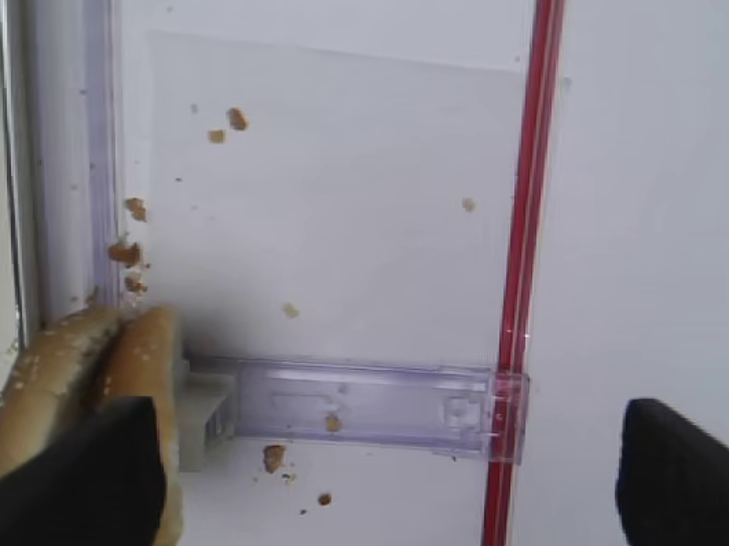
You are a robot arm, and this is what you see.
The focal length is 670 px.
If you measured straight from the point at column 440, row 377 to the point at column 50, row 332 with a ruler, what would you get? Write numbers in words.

six inches

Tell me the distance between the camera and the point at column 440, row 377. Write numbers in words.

eleven inches

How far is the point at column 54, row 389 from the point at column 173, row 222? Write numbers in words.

four inches

